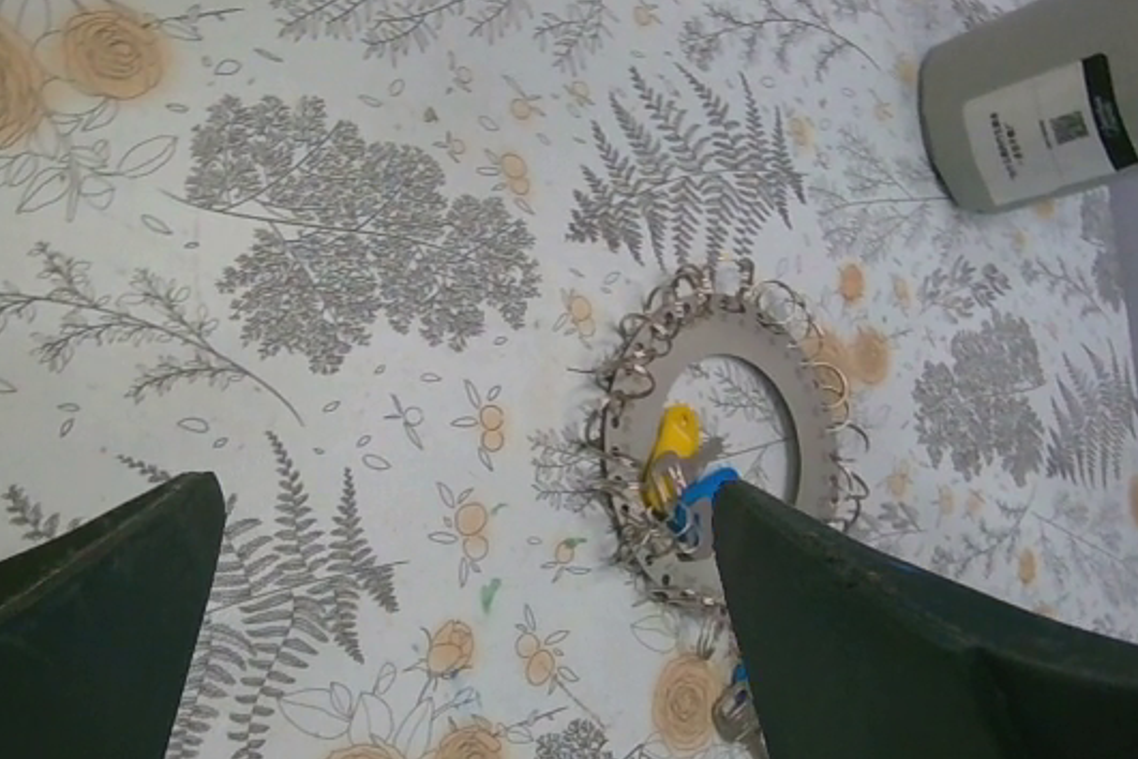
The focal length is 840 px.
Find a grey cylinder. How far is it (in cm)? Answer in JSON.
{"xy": [1049, 101], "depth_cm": 42.4}
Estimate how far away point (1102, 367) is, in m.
0.580
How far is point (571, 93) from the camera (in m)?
0.338
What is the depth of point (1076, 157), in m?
0.429
